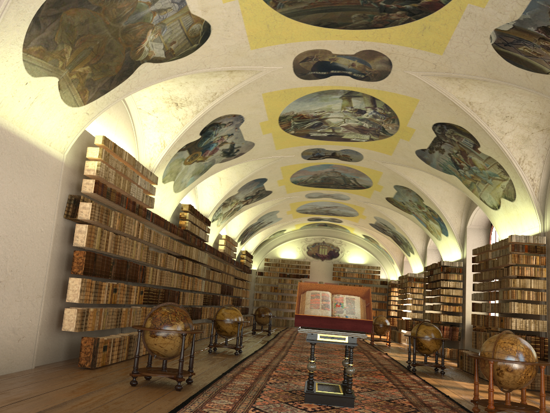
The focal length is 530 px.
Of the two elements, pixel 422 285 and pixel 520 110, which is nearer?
pixel 520 110

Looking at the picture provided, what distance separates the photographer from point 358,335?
28.2 ft

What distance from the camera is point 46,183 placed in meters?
10.0

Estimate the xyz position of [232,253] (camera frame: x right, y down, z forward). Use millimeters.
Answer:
(-2309, 2554, 28952)

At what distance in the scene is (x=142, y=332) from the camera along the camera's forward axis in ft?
30.0

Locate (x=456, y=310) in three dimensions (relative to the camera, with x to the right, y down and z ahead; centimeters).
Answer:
(721, 414, 2124)

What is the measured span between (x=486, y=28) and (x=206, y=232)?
1448cm

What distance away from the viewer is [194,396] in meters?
8.36

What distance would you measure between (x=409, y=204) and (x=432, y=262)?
6516 mm

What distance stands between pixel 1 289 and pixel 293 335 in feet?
67.7

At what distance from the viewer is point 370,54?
12519mm

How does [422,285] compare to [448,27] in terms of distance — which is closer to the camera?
[448,27]

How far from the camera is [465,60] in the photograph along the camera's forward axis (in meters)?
11.5

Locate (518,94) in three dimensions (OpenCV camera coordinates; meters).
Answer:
(5.71, -2.63, 12.62)

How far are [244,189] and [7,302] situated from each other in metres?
15.2

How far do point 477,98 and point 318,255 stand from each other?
1081 inches

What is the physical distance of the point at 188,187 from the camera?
18.5 meters

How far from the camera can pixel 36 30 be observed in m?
8.20

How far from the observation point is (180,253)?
59.0ft

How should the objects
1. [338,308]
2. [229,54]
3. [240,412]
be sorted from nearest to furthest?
[240,412]
[338,308]
[229,54]

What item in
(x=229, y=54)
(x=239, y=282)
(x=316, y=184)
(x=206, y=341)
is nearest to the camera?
(x=229, y=54)

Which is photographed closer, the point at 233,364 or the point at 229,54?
the point at 229,54

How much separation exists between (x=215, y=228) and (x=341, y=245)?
54.4 ft
